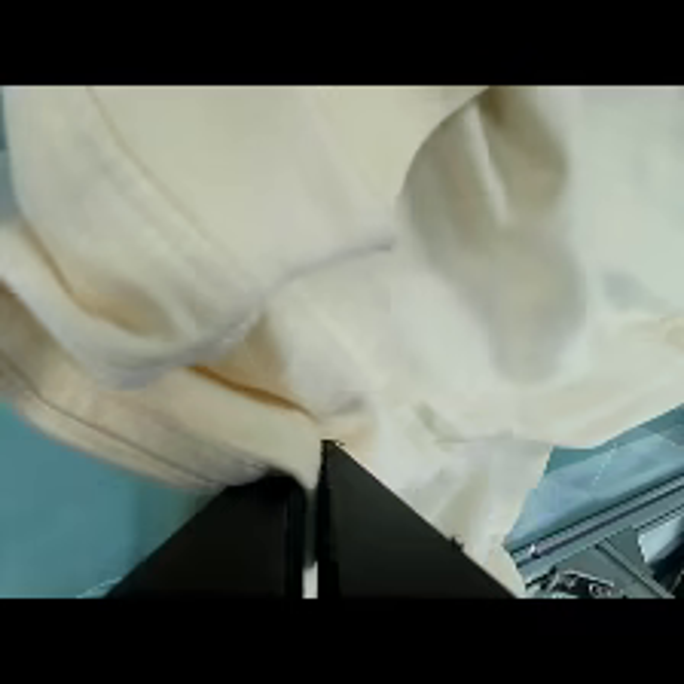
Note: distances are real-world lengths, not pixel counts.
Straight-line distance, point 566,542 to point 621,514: 51 millimetres.
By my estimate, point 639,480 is 412 millimetres from the camera.
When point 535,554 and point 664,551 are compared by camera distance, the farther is point 664,551.
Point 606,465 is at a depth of 366 millimetres.
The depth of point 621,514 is 417 millimetres.
